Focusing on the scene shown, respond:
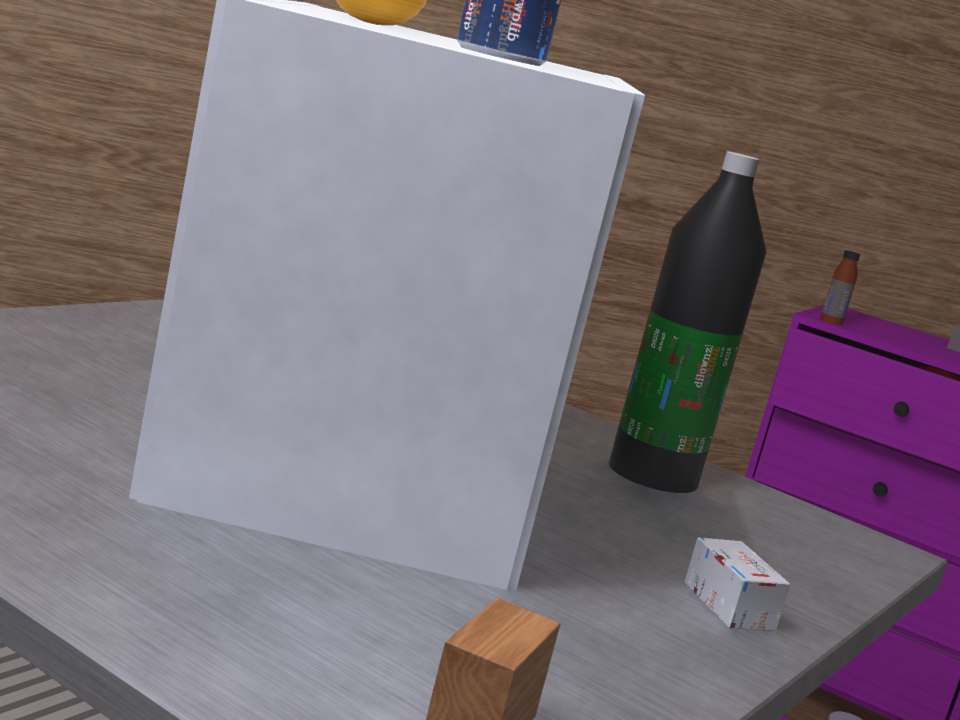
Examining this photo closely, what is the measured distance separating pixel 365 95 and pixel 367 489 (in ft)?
0.879

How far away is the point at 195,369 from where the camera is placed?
0.898m

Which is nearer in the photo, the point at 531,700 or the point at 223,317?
the point at 531,700

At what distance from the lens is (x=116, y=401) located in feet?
3.641

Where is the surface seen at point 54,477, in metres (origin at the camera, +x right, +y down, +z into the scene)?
(-0.301, 0.083, 0.931)

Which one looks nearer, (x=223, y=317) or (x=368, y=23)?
(x=223, y=317)

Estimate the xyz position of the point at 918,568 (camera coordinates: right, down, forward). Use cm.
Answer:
(39.1, 18.6, 117.5)

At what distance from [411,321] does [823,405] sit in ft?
5.604

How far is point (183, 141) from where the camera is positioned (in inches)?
126.33

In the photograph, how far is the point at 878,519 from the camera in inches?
97.38

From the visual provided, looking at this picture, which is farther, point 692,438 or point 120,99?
point 120,99

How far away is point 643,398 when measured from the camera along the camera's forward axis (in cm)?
121.2

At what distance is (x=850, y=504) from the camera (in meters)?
2.496

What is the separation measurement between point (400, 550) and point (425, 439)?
8.4 centimetres

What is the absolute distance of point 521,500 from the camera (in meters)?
0.909

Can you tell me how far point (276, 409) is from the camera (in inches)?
35.51

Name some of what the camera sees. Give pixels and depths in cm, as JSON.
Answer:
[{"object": "bottle", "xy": [692, 335], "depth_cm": 118.1}, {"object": "box", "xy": [737, 584], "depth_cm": 94.7}]

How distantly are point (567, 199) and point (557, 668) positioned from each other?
0.985ft
